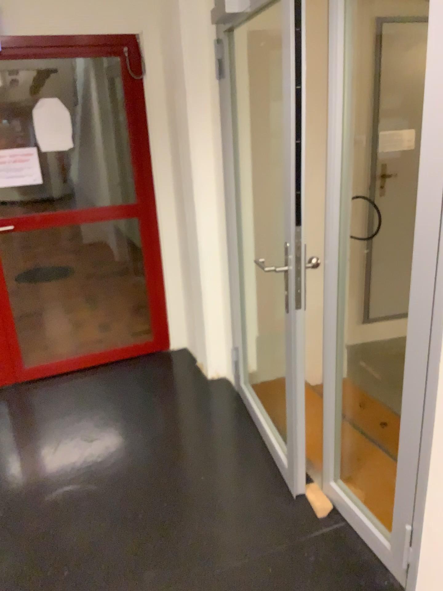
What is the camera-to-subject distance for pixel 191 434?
8.79 ft

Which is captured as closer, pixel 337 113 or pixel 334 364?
pixel 337 113

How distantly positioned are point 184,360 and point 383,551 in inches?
76.4

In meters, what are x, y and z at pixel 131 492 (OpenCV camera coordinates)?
(-0.41, 0.93, 2.28)

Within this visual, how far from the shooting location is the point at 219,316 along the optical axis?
3.01 meters

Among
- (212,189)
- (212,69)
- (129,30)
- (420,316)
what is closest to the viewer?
(420,316)

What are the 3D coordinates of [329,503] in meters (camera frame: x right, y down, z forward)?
(0.46, 0.91, 2.11)

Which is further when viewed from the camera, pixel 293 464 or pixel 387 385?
pixel 387 385

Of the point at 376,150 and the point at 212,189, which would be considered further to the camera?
the point at 376,150

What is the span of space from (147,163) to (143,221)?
1.25 feet

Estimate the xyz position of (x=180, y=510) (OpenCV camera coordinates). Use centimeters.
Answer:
(-18, 96, 215)

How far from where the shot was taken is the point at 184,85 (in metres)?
2.66

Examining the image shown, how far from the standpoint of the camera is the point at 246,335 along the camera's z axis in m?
3.05

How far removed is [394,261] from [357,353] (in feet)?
2.58

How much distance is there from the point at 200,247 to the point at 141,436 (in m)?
1.12

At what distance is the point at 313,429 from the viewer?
230 centimetres

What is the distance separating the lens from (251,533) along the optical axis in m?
2.01

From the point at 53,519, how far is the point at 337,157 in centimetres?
188

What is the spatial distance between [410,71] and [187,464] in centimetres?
283

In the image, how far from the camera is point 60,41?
284cm

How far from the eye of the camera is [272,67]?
257cm

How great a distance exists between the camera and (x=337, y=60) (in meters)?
1.60

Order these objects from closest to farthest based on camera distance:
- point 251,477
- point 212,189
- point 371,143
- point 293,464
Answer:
point 293,464, point 251,477, point 212,189, point 371,143
